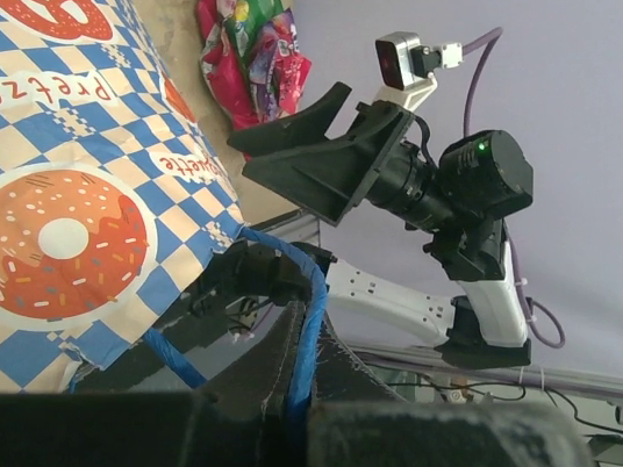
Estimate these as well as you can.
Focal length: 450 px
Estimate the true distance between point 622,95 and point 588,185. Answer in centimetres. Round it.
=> About 14 centimetres, straight-line.
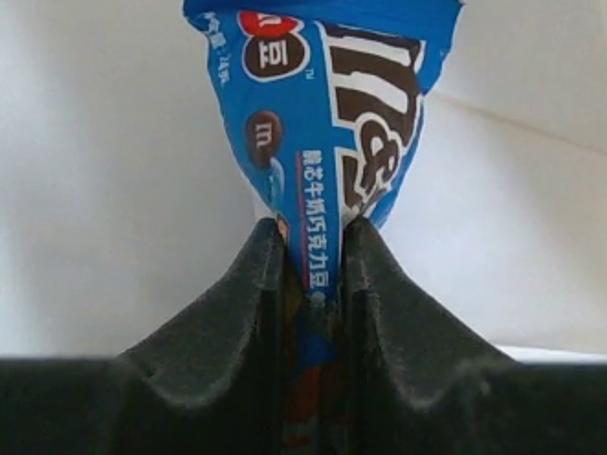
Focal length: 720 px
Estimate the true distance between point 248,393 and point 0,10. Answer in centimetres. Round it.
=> About 14 centimetres, straight-line.
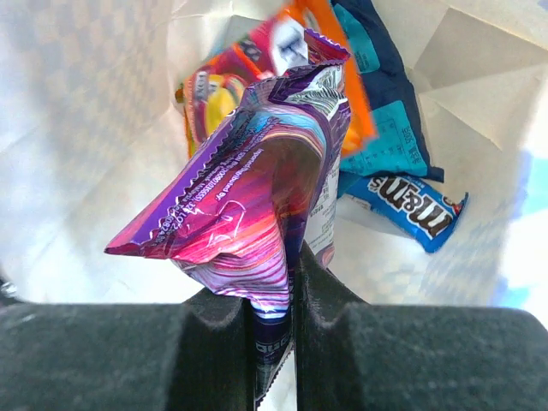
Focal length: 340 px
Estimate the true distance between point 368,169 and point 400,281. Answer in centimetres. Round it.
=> About 11 centimetres, straight-line.
